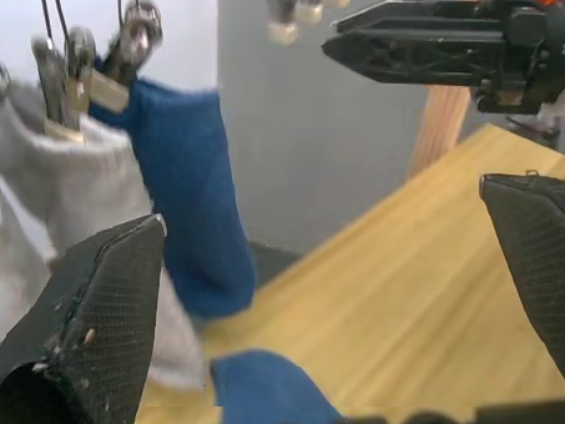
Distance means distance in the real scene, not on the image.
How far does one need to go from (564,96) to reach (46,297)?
211 millimetres

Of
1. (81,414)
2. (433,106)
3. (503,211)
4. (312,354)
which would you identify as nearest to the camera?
(81,414)

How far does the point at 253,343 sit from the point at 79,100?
20.7 cm

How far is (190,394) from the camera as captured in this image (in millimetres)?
304

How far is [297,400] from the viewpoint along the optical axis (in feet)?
1.014

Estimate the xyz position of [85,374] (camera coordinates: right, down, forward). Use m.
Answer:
(-0.026, 0.022, 0.067)

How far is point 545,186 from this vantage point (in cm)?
8.7

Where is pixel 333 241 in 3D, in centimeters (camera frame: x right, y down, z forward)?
(4.5, 2.5, 43.5)

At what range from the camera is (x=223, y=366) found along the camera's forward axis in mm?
319

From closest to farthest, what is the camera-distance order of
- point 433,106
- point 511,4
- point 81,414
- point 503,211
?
point 81,414
point 503,211
point 511,4
point 433,106

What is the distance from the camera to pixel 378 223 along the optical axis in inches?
18.20

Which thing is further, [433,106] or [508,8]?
[433,106]

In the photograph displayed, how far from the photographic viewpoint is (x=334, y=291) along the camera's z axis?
1.278ft

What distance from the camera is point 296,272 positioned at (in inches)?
15.72

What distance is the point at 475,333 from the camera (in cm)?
37.5

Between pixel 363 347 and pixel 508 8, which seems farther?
pixel 363 347

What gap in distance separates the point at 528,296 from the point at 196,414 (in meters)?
0.247

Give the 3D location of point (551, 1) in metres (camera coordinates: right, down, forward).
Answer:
(0.107, -0.083, 0.189)

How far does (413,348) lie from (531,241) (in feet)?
0.945

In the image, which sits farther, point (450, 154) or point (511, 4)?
point (450, 154)

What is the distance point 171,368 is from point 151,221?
0.217 m

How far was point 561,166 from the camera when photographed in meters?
0.579

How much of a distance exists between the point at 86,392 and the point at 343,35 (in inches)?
7.00
